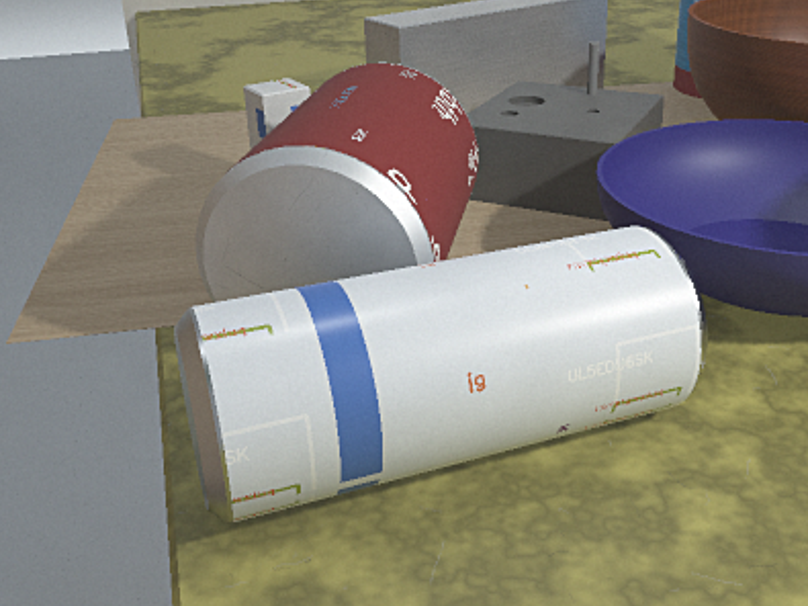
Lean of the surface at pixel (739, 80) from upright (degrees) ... 11 degrees
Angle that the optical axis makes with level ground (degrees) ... 28 degrees
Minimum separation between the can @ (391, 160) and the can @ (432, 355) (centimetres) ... 0.5 centimeters
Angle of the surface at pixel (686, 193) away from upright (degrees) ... 51 degrees
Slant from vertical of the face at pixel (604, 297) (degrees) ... 49 degrees
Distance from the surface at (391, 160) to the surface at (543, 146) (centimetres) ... 13.7 centimeters
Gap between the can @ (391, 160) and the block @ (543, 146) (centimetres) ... 4.0 centimeters
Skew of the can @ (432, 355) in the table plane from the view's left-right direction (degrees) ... 19 degrees
